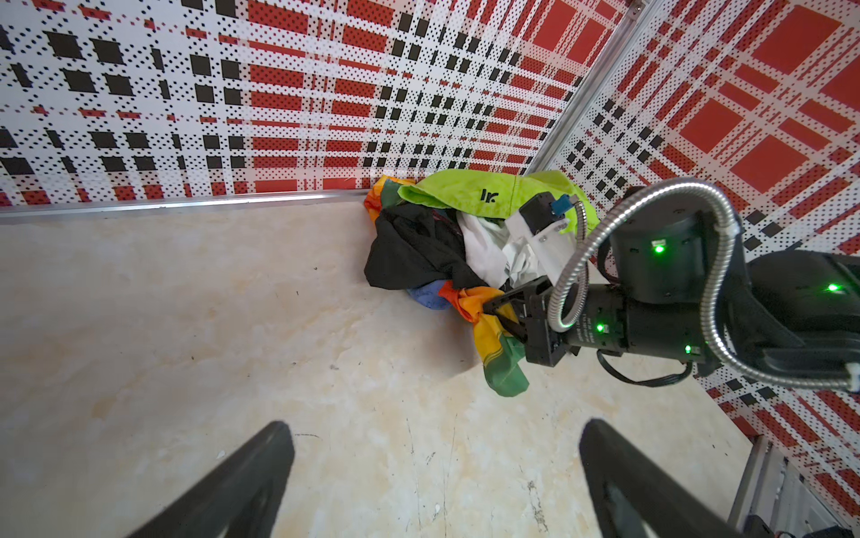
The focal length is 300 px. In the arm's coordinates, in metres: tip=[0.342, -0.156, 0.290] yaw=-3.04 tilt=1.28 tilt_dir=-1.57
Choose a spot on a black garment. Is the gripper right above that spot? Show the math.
Black garment: pixel (416, 249)
Where the gripper would land: below the image
Gap right in the image ~ 0.041 m
Gap up in the image ~ 0.301 m
Image right, in the arm's axes = (cos(yaw), sin(yaw)) = (cos(-3.04), sin(-3.04)) = (-0.995, -0.101)
Image up, in the arm's axes = (-sin(yaw), cos(yaw)) = (0.101, -0.995)
Move = gap right * image right + gap up * image up = 0.041 * (-0.995, -0.101) + 0.301 * (0.101, -0.995) = (-0.010, -0.304) m
Target = tip + move = (0.342, -0.156) + (-0.010, -0.304) = (0.332, -0.460) m
Distance to move = sqrt((-0.010)**2 + (-0.304)**2) = 0.304 m
Lined up (within 0.02 m)? 0.304 >= 0.02, so no
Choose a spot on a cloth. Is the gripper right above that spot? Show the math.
Cloth: pixel (479, 193)
Where the gripper would land: below the image
Gap right in the image ~ 0.116 m
Gap up in the image ~ 0.369 m
Image right, in the arm's axes = (cos(yaw), sin(yaw)) = (cos(-3.04), sin(-3.04)) = (-0.995, -0.101)
Image up, in the arm's axes = (-sin(yaw), cos(yaw)) = (0.101, -0.995)
Move = gap right * image right + gap up * image up = 0.116 * (-0.995, -0.101) + 0.369 * (0.101, -0.995) = (-0.078, -0.379) m
Target = tip + move = (0.342, -0.156) + (-0.078, -0.379) = (0.264, -0.535) m
Distance to move = sqrt((-0.078)**2 + (-0.379)**2) = 0.387 m
Lined up (within 0.02 m)? 0.387 >= 0.02, so no
